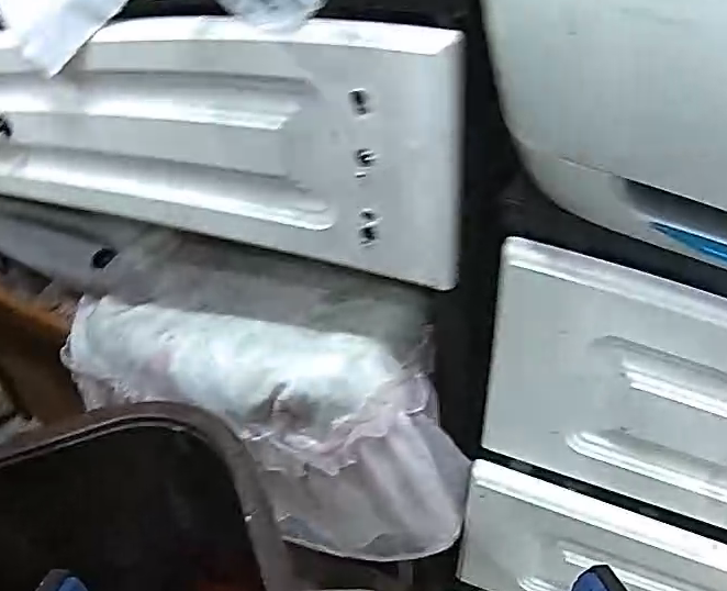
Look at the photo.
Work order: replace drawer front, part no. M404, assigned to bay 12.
Work out how far the bin near 84,549 is from the camera's viewpoint. I need it in millimetres. Roughly is fine. Spell it out. four hundred millimetres
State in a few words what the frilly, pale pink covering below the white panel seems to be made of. Thin, sheer fabric
Depth reading at pixel 579,348? I need it in millimetres. Roughly is fine. Spell it out. three hundred sixty-seven millimetres
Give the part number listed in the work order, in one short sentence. The part number is M404.
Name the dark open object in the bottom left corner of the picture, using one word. Bin
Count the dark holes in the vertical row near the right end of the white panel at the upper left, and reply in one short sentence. There are three dark holes in the row.
